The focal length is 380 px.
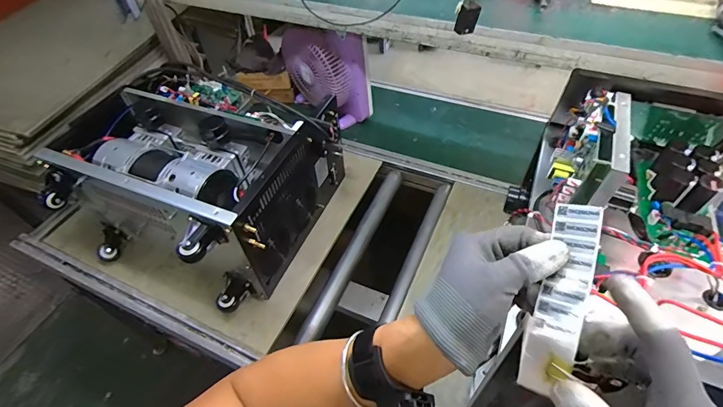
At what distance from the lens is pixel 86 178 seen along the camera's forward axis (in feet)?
2.682

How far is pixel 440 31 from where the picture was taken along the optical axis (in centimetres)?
81.1

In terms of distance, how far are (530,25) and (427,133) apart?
0.433 meters

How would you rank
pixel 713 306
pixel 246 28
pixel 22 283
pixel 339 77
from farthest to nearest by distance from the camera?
pixel 22 283 → pixel 246 28 → pixel 339 77 → pixel 713 306

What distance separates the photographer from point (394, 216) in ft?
3.627

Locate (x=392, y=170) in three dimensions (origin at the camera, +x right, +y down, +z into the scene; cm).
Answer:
(9.1, -9.7, 112.9)

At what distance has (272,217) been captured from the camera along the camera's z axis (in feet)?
2.680

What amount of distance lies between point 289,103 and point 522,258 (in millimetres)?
1194

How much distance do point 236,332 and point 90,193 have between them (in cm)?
44.6

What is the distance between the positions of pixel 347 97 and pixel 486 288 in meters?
0.979

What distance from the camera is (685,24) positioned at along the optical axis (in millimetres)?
727

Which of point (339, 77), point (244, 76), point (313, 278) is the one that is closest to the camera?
point (313, 278)

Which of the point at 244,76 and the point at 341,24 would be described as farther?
the point at 244,76

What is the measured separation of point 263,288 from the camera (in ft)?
2.774

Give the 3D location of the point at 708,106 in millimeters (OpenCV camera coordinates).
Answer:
(540, -150, 592)

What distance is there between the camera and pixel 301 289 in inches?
34.02

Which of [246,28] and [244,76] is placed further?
[246,28]

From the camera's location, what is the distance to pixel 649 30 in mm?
733

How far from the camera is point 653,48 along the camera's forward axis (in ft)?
2.298

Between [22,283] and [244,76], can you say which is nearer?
[244,76]

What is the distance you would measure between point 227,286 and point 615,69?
0.879m

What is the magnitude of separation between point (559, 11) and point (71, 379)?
7.197 ft

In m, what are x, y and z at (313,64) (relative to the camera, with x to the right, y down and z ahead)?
(-0.139, -0.400, 1.096)
